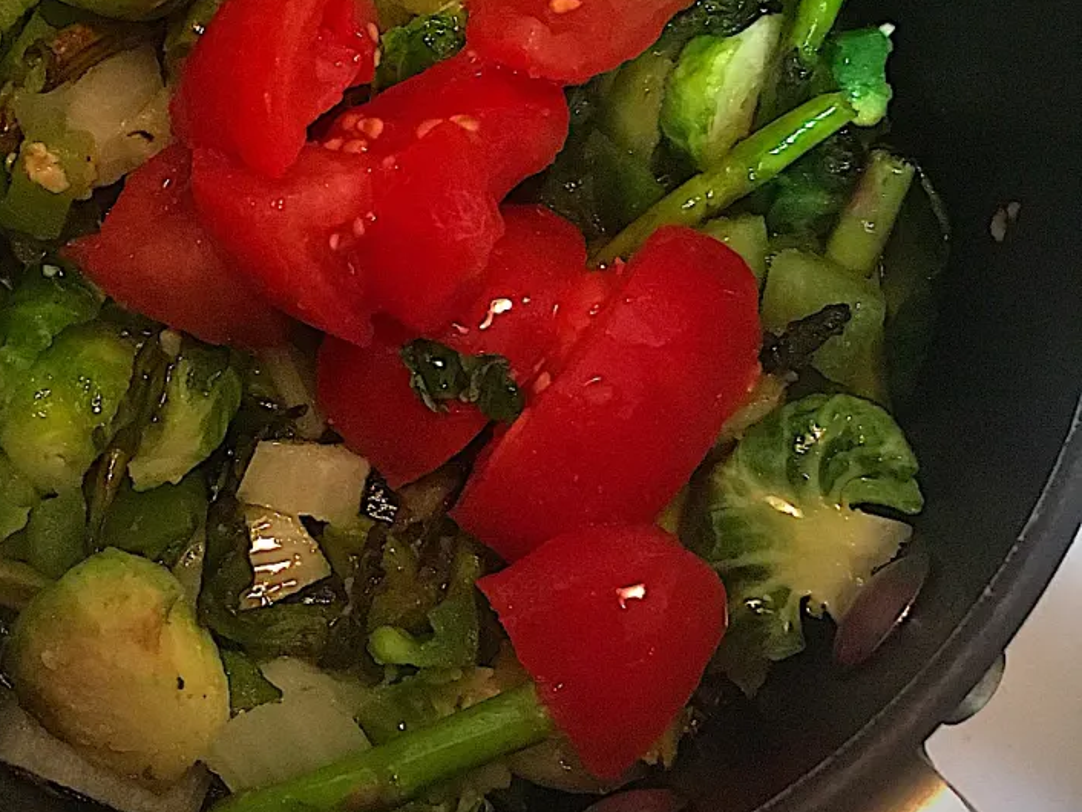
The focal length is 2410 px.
Question: How long is the red tomato wedge seen at <627, 400> in reality?
A. 4.9cm
B. 8.9cm
Answer: A

Question: How wide must the gripper open to fit around the green leafy vegetable seen at <808, 514>?
A. 2.6cm
B. 11.0cm
C. 5.4cm
Answer: A

Question: From the camera, how far is the sautéed vegetable mixture seen at <334, 267>?
A. 45.4cm
B. 31.1cm
C. 21.4cm
D. 66.1cm
Answer: B

